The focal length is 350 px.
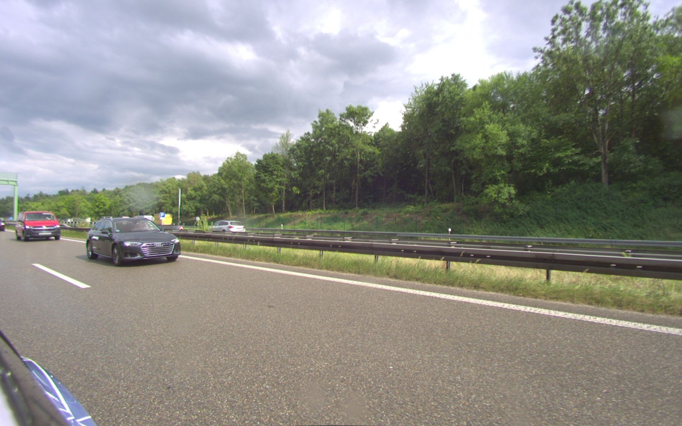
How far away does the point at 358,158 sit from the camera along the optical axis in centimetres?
5909

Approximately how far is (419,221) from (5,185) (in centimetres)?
6470

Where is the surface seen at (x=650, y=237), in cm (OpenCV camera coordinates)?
(2072, 165, 2329)

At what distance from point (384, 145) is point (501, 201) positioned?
32.2 m

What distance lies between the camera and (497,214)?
3172cm

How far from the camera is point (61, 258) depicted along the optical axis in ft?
44.5

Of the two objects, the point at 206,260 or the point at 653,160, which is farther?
the point at 653,160

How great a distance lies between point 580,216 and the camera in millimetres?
27610

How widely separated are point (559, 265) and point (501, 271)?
6.68 feet

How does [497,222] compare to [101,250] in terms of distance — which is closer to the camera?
[101,250]

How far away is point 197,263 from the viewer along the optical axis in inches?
435

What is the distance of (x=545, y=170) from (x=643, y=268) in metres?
28.7

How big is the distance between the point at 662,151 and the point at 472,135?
16141 mm

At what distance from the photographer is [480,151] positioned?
29.5 m

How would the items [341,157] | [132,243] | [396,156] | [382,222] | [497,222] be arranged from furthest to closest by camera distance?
[396,156] > [341,157] > [382,222] > [497,222] > [132,243]

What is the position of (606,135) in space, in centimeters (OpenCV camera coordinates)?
(2248, -612, 2939)

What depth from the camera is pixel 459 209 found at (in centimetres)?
3651

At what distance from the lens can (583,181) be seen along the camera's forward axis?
31.0 meters

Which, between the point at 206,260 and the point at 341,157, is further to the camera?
the point at 341,157

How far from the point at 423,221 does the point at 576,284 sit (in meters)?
31.5

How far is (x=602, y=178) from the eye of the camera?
1158 inches

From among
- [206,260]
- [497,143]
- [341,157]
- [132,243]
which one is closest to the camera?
[132,243]

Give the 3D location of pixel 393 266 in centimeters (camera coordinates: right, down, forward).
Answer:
(137, 127, 841)
